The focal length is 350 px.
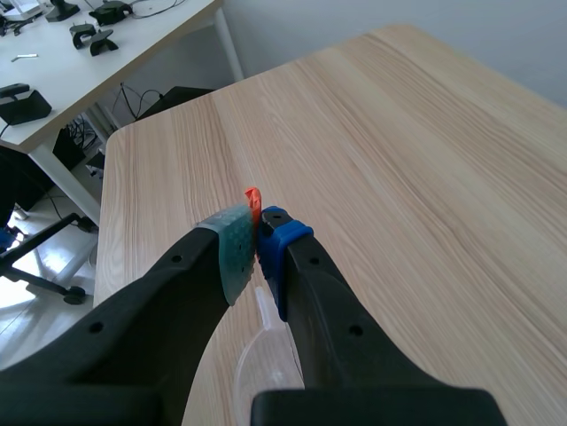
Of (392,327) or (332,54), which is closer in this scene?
(392,327)

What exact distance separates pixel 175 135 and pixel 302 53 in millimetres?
599

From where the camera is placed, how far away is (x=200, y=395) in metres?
0.297

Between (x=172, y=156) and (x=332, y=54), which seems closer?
(x=172, y=156)

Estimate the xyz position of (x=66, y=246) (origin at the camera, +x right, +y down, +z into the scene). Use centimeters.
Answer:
(-98.7, 15.6, 152.3)

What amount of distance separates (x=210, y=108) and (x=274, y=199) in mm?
259

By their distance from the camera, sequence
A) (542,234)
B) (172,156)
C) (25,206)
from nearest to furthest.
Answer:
(542,234)
(172,156)
(25,206)

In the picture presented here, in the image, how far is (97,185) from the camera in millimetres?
1201

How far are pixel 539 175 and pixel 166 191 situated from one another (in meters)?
0.453

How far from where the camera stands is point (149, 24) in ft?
3.136

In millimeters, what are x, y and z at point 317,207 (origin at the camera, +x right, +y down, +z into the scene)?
(33, -5, 405)

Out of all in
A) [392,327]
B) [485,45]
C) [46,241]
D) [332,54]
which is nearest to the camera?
[392,327]

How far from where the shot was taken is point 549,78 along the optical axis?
0.752 metres

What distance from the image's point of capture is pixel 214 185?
1.533 feet

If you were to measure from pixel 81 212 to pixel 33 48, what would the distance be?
2.629 feet

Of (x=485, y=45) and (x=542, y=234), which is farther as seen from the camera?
(x=485, y=45)

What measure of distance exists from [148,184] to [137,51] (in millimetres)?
515

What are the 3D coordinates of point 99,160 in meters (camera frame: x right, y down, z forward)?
(-0.575, -0.155, 1.043)

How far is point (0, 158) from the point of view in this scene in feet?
4.146

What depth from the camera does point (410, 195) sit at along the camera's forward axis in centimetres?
38.7

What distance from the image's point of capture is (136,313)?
0.068 metres

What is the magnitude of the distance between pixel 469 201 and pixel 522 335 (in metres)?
0.144

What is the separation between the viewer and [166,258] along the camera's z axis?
8.9cm
